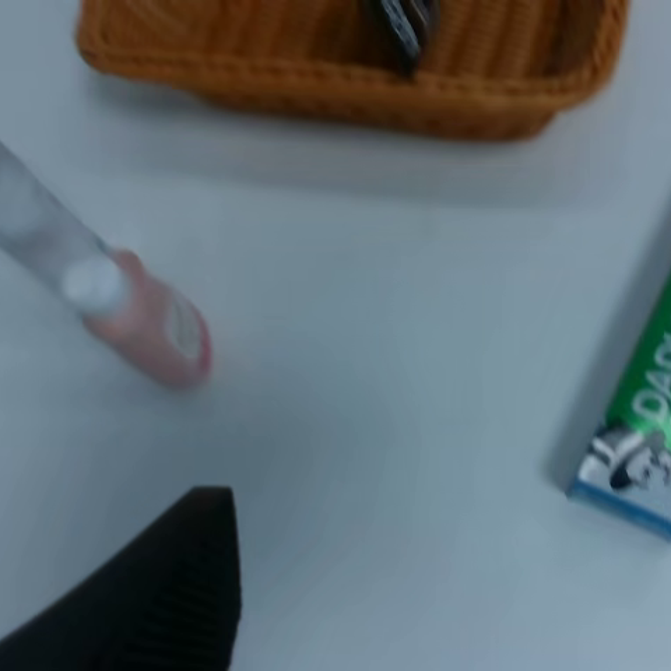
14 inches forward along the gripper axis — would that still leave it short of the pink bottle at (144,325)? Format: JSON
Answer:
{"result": false}
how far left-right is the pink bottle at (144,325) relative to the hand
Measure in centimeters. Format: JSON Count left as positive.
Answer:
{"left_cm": 13.6}
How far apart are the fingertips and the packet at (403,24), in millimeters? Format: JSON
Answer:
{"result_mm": 351}
